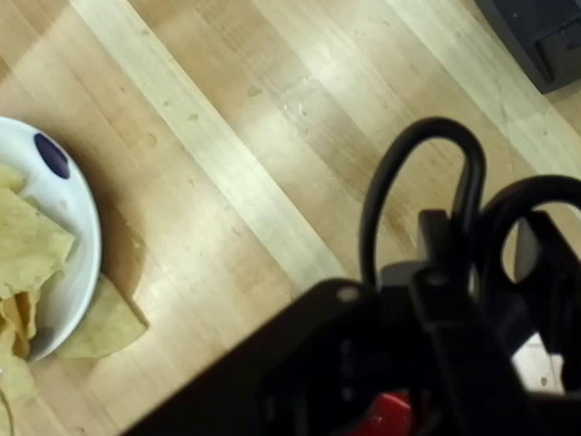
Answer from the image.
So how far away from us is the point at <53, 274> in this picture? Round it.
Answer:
34 cm
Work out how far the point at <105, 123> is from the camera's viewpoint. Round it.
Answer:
36 cm
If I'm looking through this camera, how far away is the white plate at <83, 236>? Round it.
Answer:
35 cm
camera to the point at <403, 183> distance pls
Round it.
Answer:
30 cm
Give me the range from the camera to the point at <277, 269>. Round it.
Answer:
33 cm
